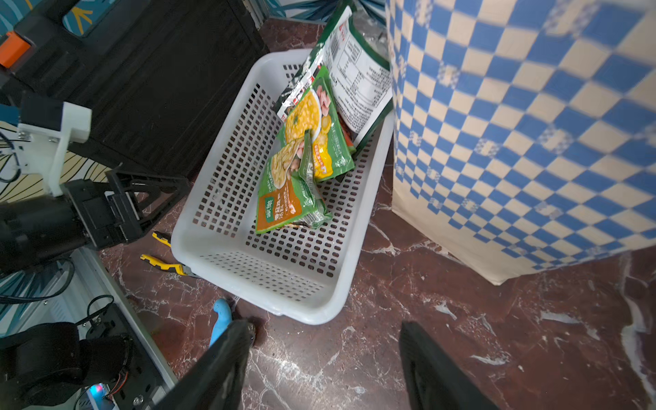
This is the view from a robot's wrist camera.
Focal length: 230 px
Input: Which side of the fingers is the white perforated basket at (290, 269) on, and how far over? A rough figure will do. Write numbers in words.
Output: left by two inches
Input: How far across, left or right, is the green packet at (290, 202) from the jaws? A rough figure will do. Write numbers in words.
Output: left by two inches
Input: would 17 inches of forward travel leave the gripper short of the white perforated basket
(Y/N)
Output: N
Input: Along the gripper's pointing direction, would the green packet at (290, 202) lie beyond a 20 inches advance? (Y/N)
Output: N
